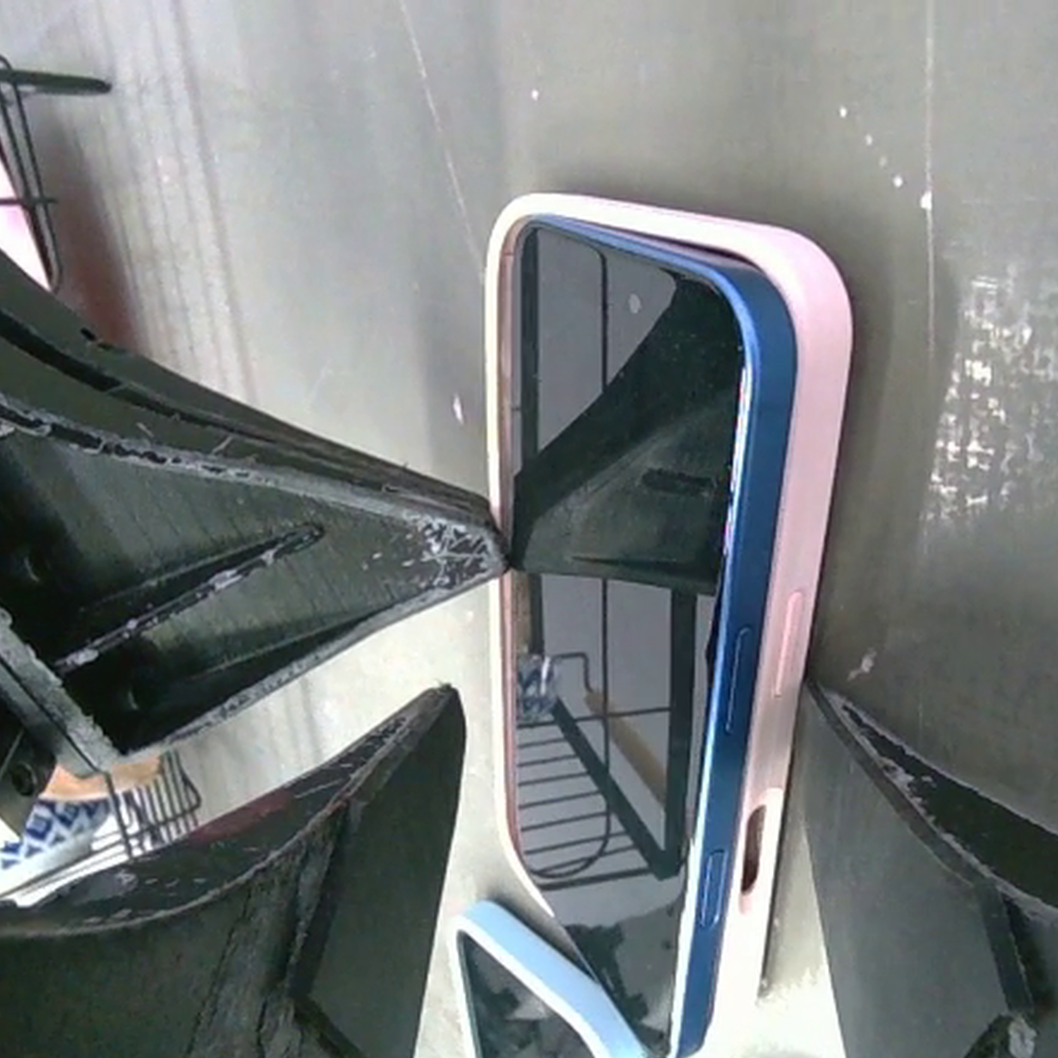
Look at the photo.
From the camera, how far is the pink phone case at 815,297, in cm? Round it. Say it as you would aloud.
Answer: Twelve centimetres.
